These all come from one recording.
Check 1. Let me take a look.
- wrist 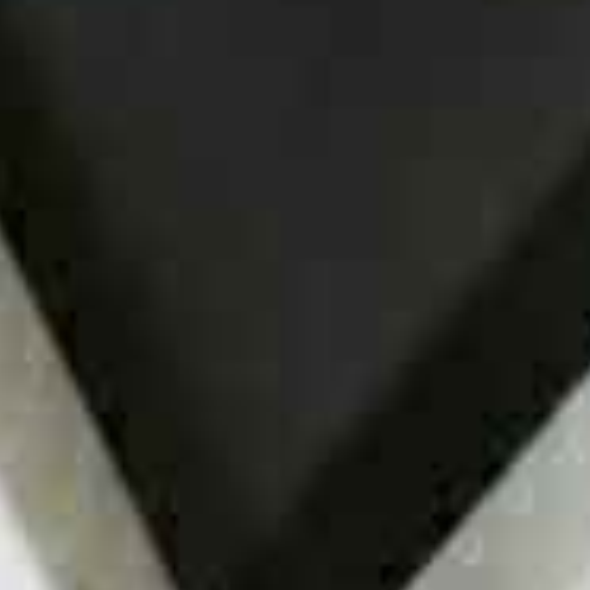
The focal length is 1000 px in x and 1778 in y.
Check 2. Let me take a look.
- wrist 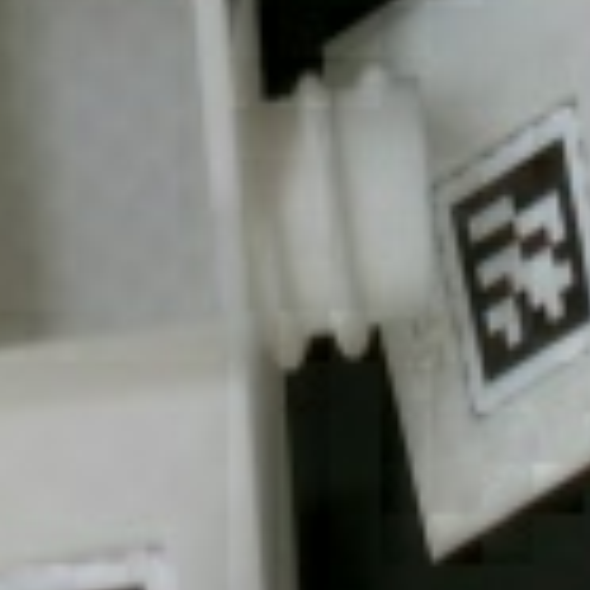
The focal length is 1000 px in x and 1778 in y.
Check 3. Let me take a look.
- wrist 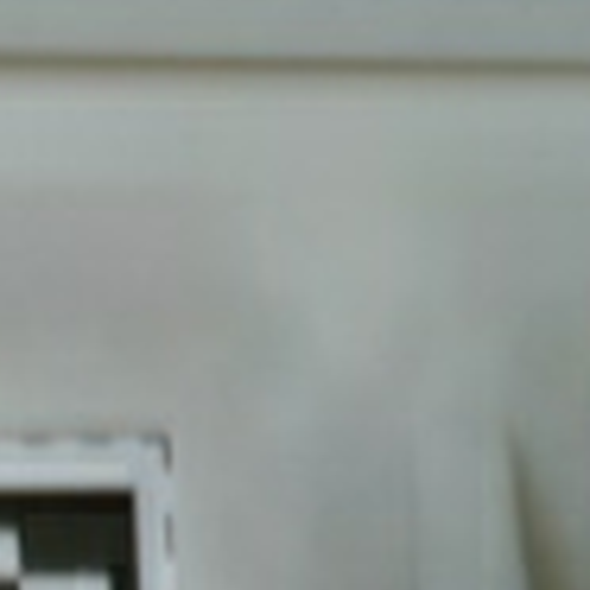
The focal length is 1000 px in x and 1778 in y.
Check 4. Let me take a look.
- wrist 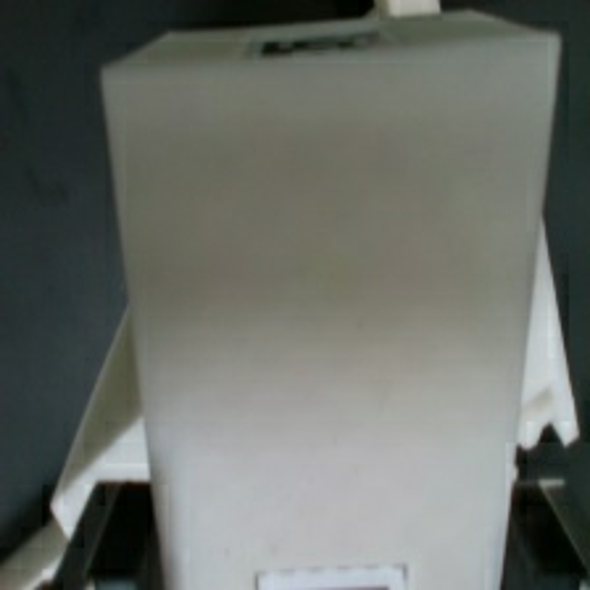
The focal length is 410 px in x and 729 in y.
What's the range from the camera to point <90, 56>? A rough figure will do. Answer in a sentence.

The depth of point <90, 56> is 20 cm.

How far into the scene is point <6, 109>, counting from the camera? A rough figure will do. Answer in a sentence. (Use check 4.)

From the lens, point <6, 109> is about 20 cm away.

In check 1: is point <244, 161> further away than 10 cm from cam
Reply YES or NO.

YES

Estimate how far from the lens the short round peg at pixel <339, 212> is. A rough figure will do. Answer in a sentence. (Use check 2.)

The short round peg at pixel <339, 212> has a depth from the camera of 14 cm.

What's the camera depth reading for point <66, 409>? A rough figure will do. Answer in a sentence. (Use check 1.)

Point <66, 409> has a depth from the camera of 16 cm.

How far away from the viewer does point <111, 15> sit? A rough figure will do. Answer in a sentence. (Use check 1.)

From the lens, point <111, 15> is about 16 cm away.

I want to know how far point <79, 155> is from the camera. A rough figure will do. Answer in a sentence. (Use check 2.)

The photo places point <79, 155> at a depth of 18 cm.

